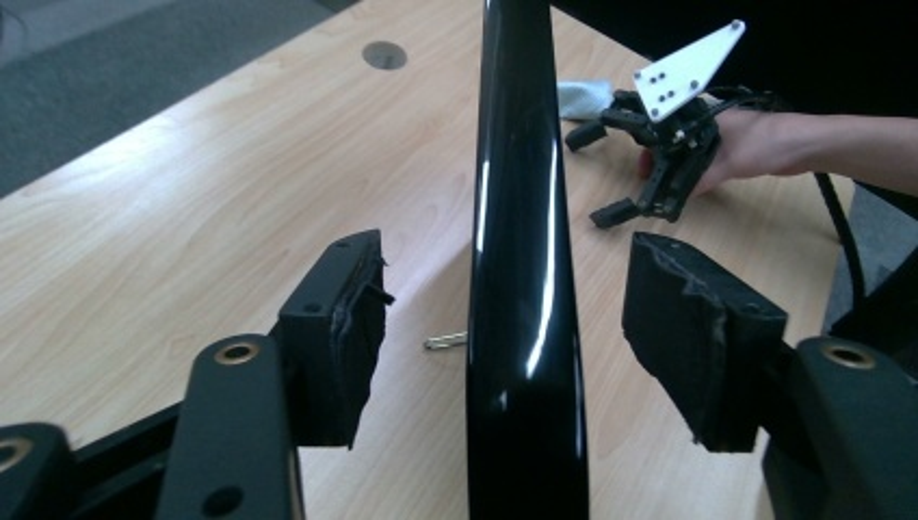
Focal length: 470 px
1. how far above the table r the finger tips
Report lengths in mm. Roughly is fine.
approximately 244 mm
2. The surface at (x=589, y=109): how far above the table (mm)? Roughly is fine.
approximately 20 mm
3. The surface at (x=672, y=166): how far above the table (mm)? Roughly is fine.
approximately 71 mm
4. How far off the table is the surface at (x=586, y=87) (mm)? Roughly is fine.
approximately 34 mm
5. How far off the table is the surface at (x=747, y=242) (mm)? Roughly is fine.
approximately 0 mm
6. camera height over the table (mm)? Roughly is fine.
approximately 338 mm
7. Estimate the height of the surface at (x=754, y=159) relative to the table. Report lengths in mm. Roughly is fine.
approximately 82 mm
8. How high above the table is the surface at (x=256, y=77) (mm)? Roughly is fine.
approximately 0 mm
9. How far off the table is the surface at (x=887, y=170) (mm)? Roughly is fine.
approximately 105 mm
